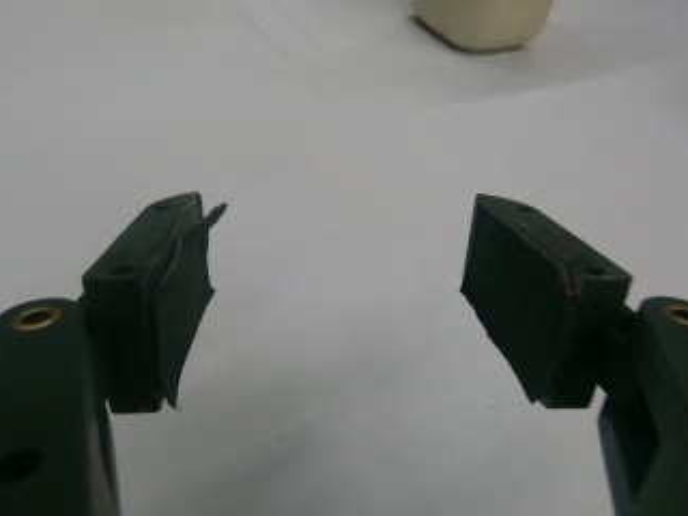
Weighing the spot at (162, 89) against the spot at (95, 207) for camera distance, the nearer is the spot at (95, 207).
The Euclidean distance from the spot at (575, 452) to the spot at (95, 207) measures 189 millimeters.
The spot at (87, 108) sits 220 millimeters from the camera.
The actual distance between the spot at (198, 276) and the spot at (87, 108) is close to 173 millimeters.
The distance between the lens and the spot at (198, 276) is 98 millimeters.
